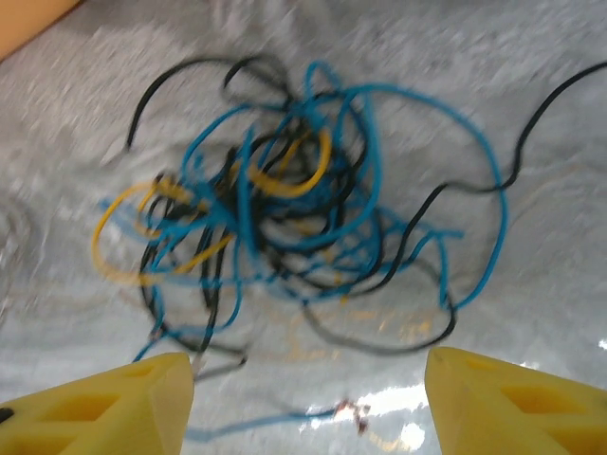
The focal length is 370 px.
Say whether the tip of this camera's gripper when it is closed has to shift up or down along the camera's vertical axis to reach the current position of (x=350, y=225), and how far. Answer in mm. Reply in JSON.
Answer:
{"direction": "up", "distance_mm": 36}

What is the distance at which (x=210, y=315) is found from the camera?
0.158 metres

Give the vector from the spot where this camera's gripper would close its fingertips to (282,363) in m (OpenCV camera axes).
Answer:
(-0.010, 0.019, 0.056)

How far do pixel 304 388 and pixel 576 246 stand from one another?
0.354 ft

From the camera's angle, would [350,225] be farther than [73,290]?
No

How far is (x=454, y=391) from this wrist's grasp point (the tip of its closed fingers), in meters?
0.034

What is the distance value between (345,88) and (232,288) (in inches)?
3.53

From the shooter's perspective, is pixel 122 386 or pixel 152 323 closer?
pixel 122 386

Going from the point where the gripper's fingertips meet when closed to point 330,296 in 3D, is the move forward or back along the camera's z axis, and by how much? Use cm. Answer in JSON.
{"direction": "forward", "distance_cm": 4.7}

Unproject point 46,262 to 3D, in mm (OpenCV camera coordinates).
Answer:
(-130, 17, 184)

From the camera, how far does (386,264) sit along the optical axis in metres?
0.133

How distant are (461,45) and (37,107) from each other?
0.620 ft

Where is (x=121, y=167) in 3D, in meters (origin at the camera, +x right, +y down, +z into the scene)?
(-0.082, -0.027, 0.165)

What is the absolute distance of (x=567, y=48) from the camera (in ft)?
0.364

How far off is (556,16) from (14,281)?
0.851 ft

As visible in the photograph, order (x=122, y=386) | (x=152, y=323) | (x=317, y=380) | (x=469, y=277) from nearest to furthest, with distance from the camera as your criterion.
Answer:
(x=122, y=386)
(x=469, y=277)
(x=317, y=380)
(x=152, y=323)

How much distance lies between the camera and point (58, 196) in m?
0.178

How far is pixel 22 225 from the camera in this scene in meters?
0.187

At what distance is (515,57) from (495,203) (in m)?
0.046

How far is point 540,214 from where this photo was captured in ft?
0.384

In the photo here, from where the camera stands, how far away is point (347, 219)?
0.443ft

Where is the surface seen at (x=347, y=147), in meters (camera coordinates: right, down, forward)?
(0.015, -0.029, 0.134)

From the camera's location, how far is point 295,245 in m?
0.138

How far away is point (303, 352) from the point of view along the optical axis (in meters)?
0.146

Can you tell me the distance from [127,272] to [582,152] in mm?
181

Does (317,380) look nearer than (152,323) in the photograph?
Yes

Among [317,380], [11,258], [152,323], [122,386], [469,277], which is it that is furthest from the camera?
[11,258]
